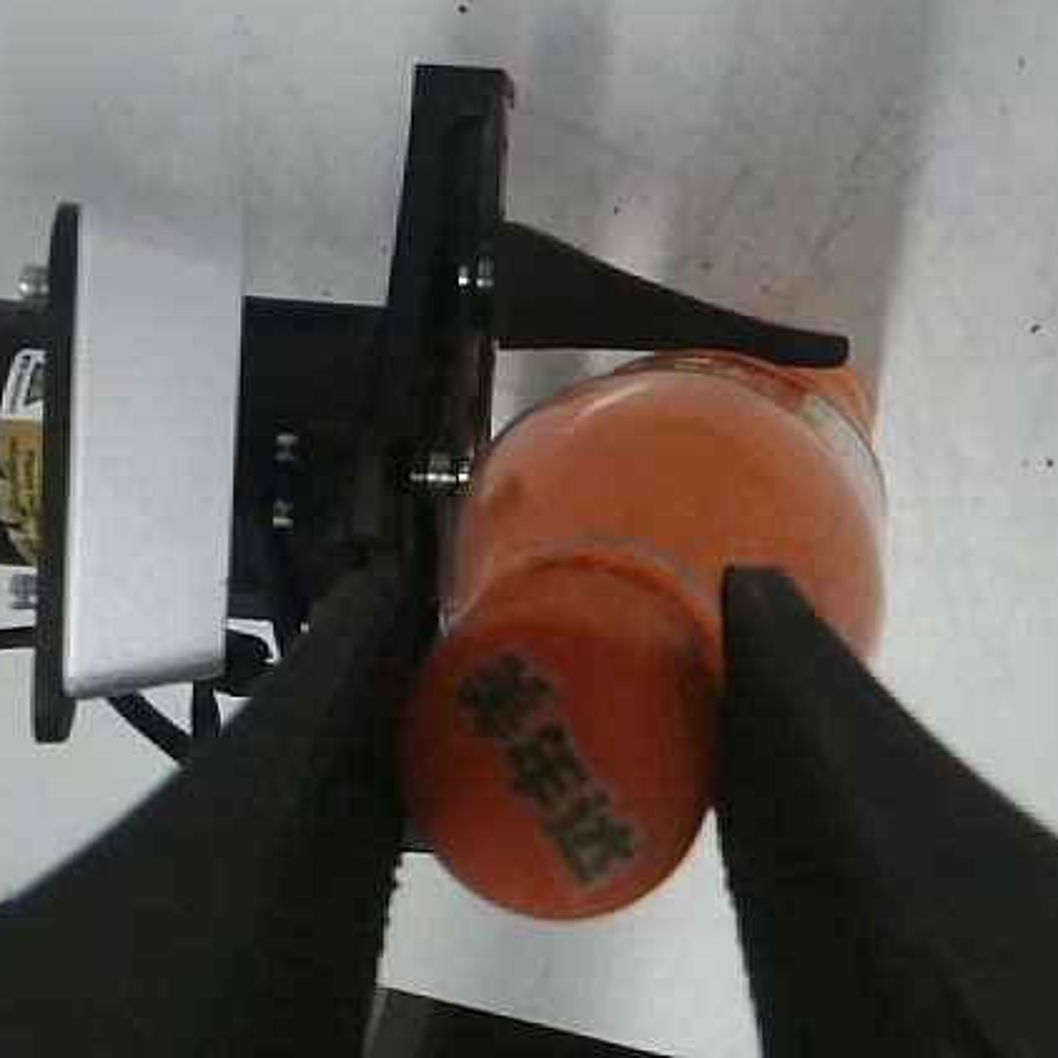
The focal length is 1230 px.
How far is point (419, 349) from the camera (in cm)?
22.4
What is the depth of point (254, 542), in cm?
21.8
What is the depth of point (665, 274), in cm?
33.6
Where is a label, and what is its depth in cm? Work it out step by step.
Location: (18, 429)
Edges: (16, 549), (22, 351)
Size in the image = sqrt((22 - 16)**2 + (549 - 351)**2) = 198 px
True size ~ 3.7 cm
Distance from the camera = focal length * true size / size in the image = 1230 * 3.7 / 198 = 23.0 cm
